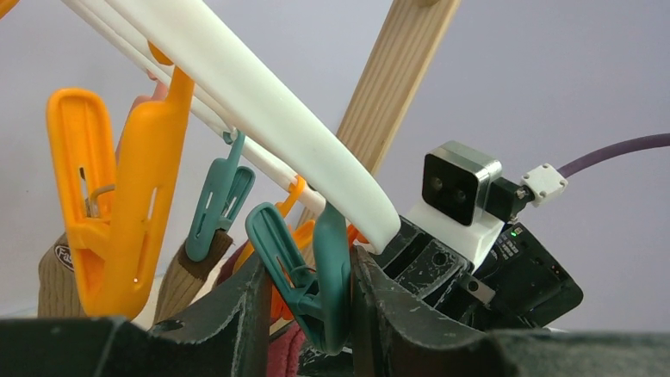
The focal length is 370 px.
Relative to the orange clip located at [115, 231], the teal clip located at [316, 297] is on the right in the image.
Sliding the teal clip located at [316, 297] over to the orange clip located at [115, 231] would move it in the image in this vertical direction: up.
